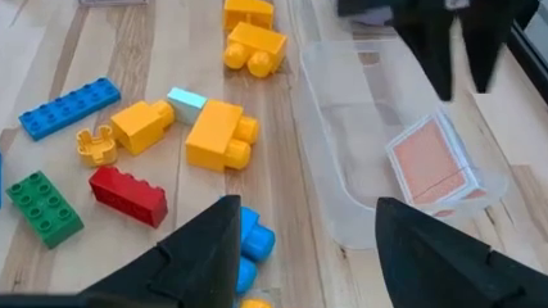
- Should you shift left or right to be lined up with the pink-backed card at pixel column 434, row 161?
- right
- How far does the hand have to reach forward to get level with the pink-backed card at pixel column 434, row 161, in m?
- 0.259 m
